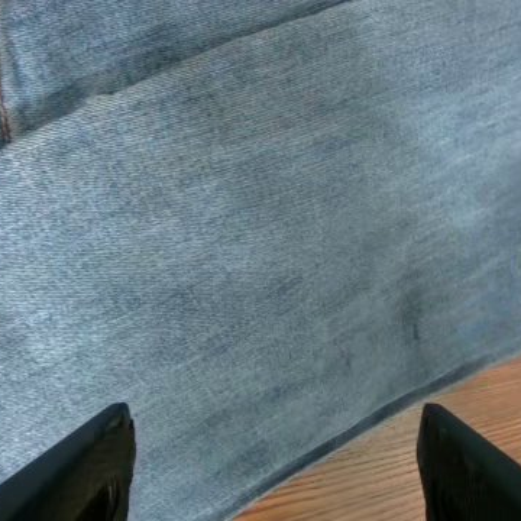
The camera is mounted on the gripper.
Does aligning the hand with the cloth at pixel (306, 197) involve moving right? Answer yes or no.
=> yes
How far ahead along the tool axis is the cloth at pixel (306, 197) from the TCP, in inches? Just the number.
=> 4.7
